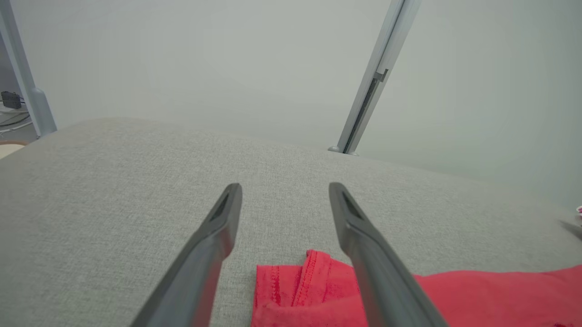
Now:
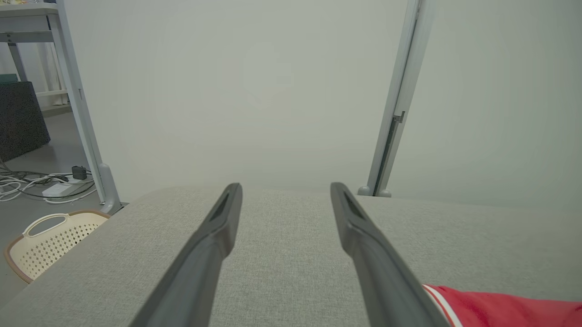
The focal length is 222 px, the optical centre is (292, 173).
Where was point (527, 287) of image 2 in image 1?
[482, 251]
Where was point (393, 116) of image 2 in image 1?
[375, 74]
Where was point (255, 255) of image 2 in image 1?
[202, 197]
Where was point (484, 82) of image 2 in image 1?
[472, 50]
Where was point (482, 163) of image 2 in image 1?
[451, 136]
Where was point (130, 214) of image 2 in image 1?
[52, 140]
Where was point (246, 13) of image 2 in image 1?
out of view
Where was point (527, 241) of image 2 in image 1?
[485, 209]
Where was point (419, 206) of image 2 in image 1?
[388, 166]
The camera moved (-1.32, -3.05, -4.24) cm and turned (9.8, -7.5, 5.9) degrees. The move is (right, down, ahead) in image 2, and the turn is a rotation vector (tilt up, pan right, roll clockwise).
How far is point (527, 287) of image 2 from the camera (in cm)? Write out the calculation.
Same point in image 1: (482, 251)
Lens distortion: too large to triangulate
Depth by eye ≈ 25.5 cm
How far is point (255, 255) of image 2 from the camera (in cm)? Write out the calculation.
Same point in image 1: (202, 197)
Lens distortion: small
Corrected for the turn = (202, 197) rotated by (-9.8, 7.5, -5.9) degrees = (237, 242)
Shift in x = 237 - 255 = -18 px
Pixels from centre = 237 - 292 = -55 px
Depth = (focal length · move right - pixels from centre · move ahead) / shift = (222 · (-1.32) - (-55) · (-4.24)) / (-18) = (-293.04 - 233.2) / (-18) = -526.24 / (-18) = 29.2 cm
